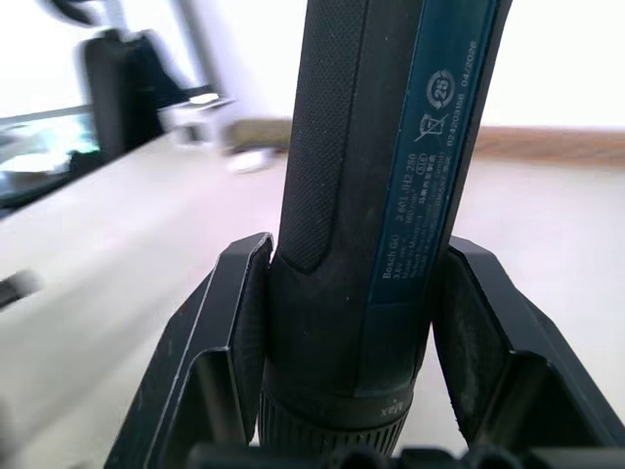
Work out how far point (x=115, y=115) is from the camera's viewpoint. Roughly 0.827 metres
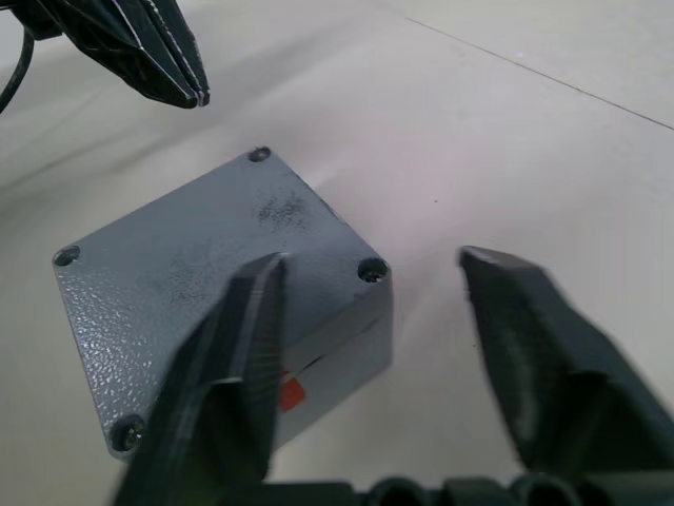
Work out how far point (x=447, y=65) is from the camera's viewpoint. Roughly 0.261 metres
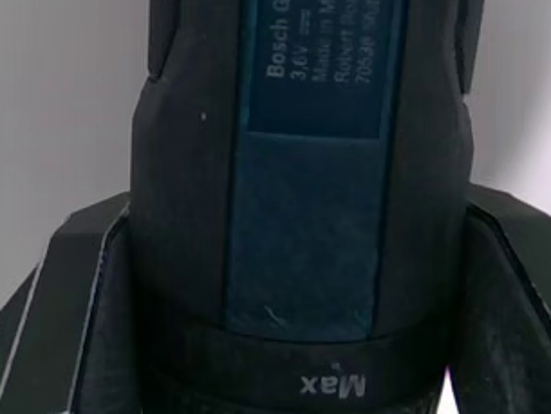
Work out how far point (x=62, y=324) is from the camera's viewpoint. Roughly 0.066 metres
